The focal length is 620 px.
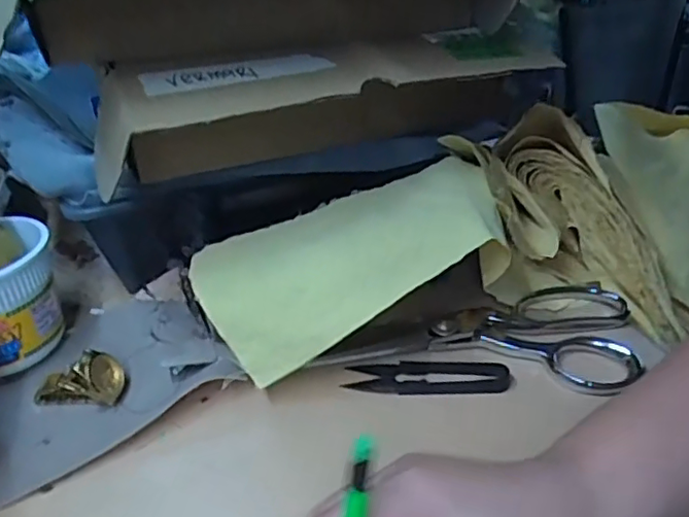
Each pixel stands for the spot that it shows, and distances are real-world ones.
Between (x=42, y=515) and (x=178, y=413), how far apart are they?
0.084 metres

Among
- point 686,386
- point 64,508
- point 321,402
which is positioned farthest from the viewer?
point 321,402

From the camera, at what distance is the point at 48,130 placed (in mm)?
443

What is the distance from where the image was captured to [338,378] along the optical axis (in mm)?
379

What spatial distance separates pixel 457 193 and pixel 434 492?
20.0 cm

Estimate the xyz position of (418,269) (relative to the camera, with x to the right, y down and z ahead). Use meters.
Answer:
(0.041, 0.006, 0.344)

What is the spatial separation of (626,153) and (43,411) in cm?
50.6

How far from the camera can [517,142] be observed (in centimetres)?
43.6

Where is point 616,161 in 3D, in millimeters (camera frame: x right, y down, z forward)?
(239, -86, 543)

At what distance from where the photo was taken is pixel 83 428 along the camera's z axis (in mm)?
360

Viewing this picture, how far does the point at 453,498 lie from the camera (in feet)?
0.712

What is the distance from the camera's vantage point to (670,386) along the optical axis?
0.878ft

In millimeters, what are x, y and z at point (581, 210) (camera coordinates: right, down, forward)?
(169, -34, 440)

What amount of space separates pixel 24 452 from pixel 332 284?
20.0 centimetres

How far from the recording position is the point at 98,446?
34.8 cm

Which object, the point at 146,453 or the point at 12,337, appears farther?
the point at 12,337

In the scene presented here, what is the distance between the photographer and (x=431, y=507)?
0.215 m

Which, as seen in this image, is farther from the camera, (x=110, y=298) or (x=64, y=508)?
(x=110, y=298)

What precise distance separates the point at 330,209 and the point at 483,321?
12.4 centimetres

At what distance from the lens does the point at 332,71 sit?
341 millimetres

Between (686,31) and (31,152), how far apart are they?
2.179 meters

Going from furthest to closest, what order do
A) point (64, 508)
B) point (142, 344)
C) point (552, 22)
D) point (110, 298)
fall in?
point (552, 22)
point (110, 298)
point (142, 344)
point (64, 508)

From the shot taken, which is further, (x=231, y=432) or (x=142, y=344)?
(x=142, y=344)
